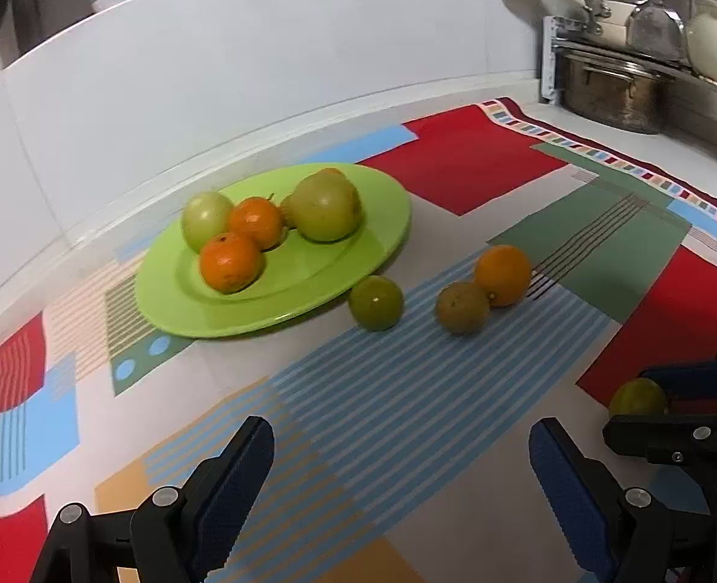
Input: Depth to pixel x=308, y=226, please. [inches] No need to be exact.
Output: 10 inches
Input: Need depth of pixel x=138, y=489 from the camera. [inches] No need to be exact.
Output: 6 inches
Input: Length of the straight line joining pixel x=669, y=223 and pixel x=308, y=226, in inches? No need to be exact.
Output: 12 inches
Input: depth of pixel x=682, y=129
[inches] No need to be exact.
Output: 18 inches
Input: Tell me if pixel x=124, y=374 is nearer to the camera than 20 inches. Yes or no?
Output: yes
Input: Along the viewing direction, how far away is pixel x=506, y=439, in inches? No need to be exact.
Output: 6 inches
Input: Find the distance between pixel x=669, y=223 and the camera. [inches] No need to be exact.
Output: 9 inches
